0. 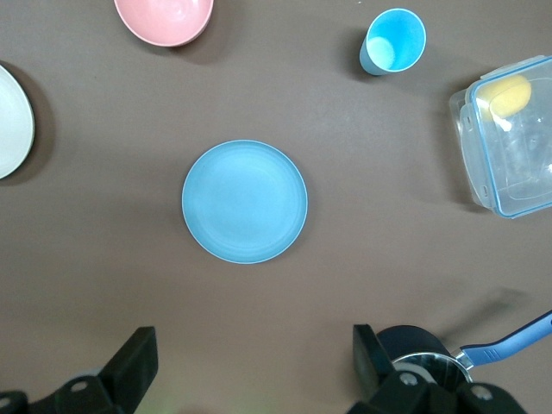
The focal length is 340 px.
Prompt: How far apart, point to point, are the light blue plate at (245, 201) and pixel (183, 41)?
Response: The estimated distance from pixel (183, 41) to the light blue plate at (245, 201) is 10 inches.

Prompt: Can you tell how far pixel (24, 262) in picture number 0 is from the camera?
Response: Measured from the camera, pixel (24, 262) in picture number 0 is 22 inches away.

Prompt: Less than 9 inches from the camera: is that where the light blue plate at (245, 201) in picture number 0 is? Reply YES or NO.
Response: NO.

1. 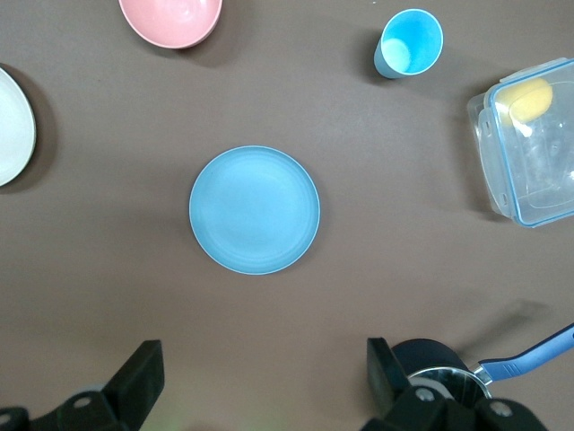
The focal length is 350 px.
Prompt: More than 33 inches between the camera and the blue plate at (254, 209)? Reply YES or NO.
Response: NO.

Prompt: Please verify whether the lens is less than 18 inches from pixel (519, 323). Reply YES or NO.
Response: NO.

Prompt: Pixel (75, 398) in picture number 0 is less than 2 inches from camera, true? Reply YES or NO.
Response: NO.

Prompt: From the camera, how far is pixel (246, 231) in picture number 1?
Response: The camera is separated from pixel (246, 231) in picture number 1 by 22 inches.

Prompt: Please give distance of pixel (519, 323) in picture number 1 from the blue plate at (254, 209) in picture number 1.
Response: The real-world distance between pixel (519, 323) in picture number 1 and the blue plate at (254, 209) in picture number 1 is approximately 20 inches.

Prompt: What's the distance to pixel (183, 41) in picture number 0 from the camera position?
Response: The distance from the camera to pixel (183, 41) in picture number 0 is 18 inches.

